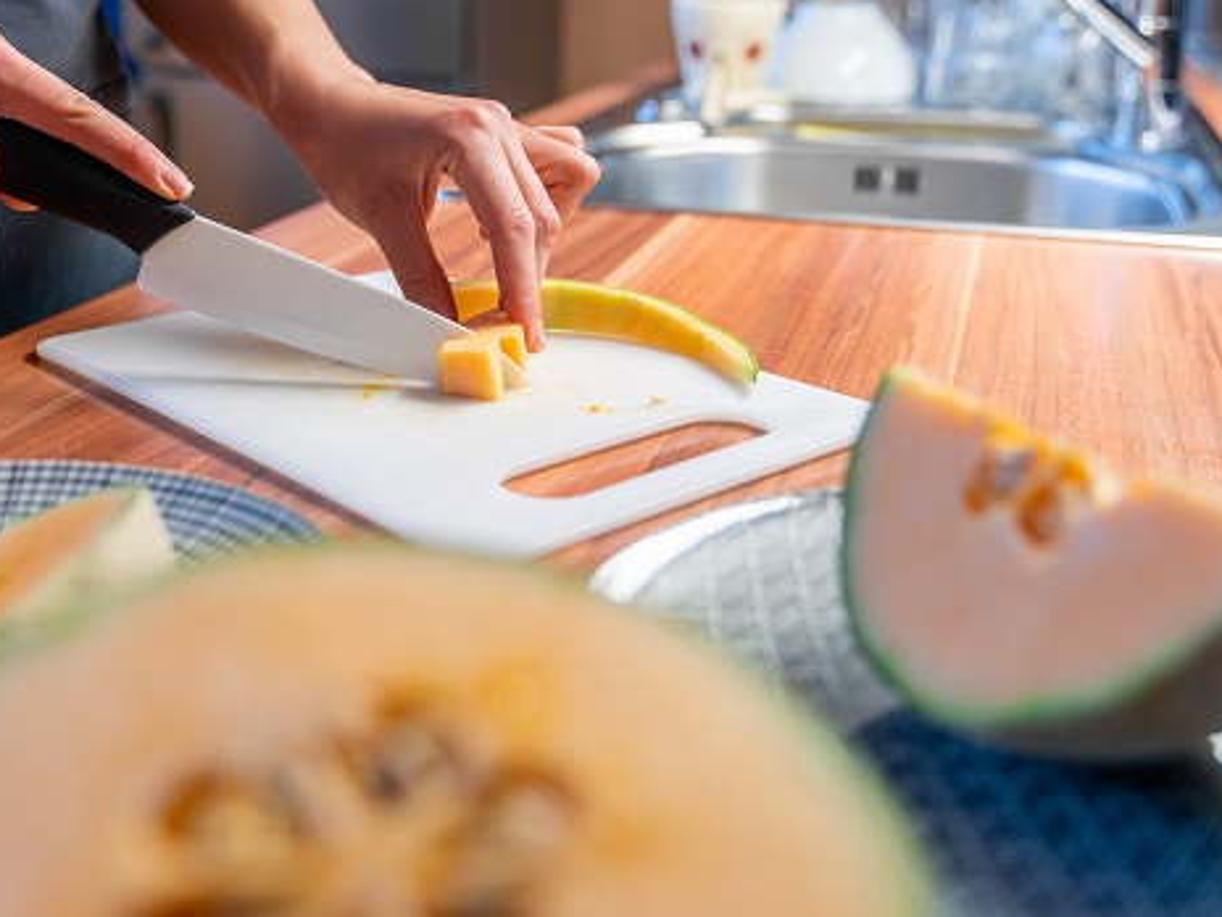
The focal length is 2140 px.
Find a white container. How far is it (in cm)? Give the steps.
Position in the image: (844, 56)
Endpoints: (778, 46), (915, 67)
Size in pixels = √((915 − 778)² + (67 − 46)²) = 139 px
Actual size ≈ 11.2 cm
Depth = focal length × actual size / size in pixels = 2140 × 11.2 / 139 = 172.4 cm
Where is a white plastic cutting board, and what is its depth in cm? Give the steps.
Position in the image: (456, 441)
Endpoints: (46, 354), (851, 441)
Size in pixels = √((851 − 46)² + (441 − 354)²) = 810 px
Actual size ≈ 32.0 cm
Depth = focal length × actual size / size in pixels = 2140 × 32.0 / 810 = 84.5 cm
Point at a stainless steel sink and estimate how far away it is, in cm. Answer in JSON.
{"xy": [938, 180], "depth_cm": 153.8}
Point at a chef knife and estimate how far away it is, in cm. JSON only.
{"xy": [225, 262], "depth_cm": 92.6}
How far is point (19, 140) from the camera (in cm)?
88.8
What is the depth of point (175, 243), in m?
0.928
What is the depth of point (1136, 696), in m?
0.568
